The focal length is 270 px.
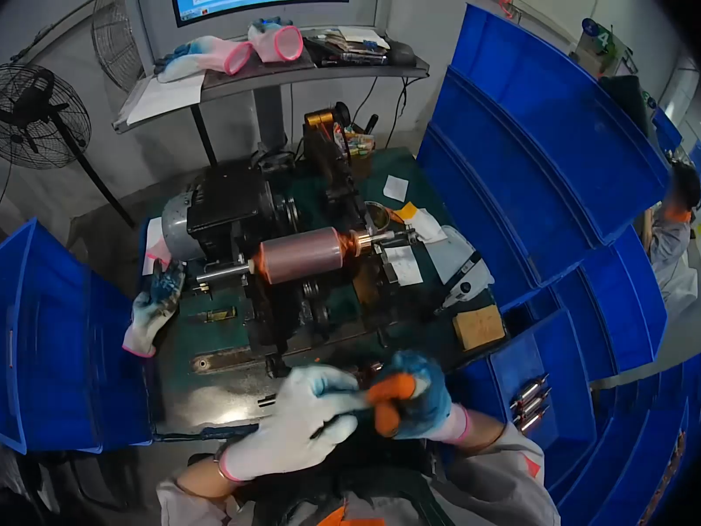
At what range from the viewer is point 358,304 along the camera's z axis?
425mm

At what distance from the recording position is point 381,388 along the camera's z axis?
0.201 meters

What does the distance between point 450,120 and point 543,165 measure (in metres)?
0.244

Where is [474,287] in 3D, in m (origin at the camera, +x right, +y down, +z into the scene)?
(0.242, 0.048, 0.484)

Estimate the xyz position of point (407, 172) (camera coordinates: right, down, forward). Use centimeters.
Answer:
(14.2, -22.3, 63.0)

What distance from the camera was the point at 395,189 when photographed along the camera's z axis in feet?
1.948

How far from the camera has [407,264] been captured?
47.8cm

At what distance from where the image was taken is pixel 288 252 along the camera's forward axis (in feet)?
0.894

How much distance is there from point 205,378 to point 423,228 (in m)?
0.497

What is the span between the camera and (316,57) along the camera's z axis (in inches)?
12.80

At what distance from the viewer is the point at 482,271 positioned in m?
0.490

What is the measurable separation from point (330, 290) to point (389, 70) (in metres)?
0.365

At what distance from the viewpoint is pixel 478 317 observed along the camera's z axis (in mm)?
462

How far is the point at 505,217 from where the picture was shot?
0.461m

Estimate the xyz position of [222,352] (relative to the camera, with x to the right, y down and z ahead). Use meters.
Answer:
(-0.203, 0.146, 0.382)

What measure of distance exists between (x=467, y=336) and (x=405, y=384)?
301 mm

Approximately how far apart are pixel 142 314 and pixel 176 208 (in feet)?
0.630

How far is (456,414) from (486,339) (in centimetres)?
22.7
